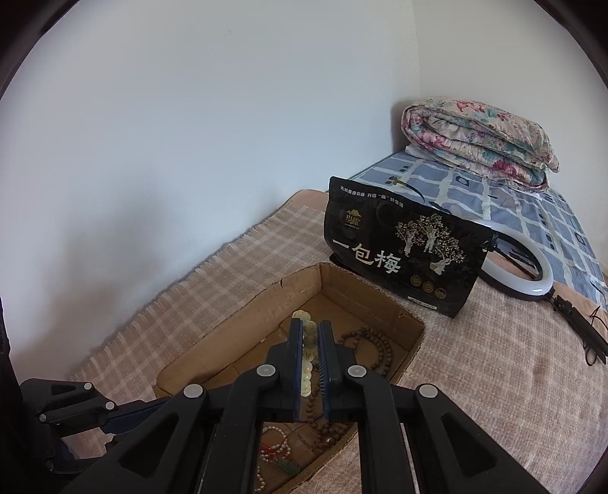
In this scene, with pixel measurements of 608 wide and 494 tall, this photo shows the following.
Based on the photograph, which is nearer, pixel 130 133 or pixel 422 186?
pixel 130 133

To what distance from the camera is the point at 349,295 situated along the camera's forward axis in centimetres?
29.2

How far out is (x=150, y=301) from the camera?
35.6 cm

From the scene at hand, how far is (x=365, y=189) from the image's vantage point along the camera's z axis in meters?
0.287

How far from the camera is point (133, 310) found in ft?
1.092

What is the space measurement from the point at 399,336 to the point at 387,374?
4.8 cm

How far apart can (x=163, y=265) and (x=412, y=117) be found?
100.2 cm

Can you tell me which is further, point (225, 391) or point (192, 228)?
point (192, 228)

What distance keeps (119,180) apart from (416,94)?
1.419 m

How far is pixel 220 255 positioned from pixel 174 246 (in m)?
0.090

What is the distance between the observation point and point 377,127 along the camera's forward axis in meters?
0.754

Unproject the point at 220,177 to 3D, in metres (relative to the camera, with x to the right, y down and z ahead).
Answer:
(-0.157, -0.159, 0.389)

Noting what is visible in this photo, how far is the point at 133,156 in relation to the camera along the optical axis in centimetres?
24.9

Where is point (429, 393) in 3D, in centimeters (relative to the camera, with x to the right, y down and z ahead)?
(4.2, 4.4, 6.3)

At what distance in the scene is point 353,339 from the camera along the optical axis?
270 mm

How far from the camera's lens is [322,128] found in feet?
1.768

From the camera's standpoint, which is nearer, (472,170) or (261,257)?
(261,257)

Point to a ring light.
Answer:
[531, 274]
